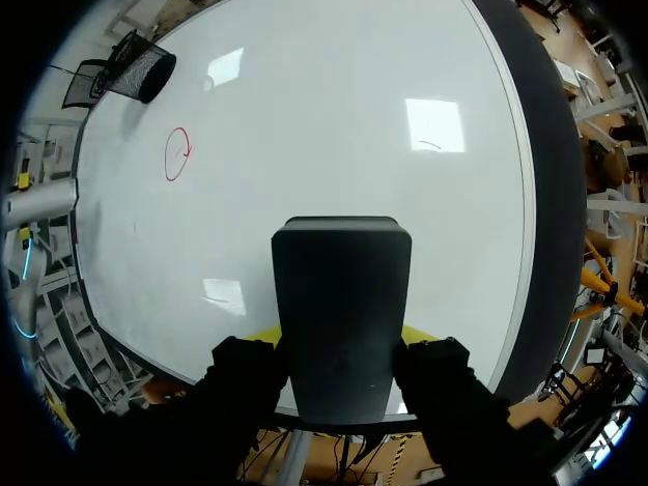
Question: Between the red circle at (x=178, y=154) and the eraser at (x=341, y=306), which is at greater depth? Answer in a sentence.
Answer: Checking the red circle at (x=178, y=154) against the eraser at (x=341, y=306), the farther from the camera turns out to be the red circle.

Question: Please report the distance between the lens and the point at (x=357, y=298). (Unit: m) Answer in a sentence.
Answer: The distance from the camera to the point at (x=357, y=298) is 0.076m.

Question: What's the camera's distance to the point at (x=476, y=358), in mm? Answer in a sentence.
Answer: The camera sees the point at (x=476, y=358) at a depth of 158mm.

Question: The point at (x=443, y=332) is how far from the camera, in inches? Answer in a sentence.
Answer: The depth of the point at (x=443, y=332) is 6.3in.

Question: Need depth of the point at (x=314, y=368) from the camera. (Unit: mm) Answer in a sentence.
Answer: The z-distance from the camera to the point at (x=314, y=368) is 84mm.

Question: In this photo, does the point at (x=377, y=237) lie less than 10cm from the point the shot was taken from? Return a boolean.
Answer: true

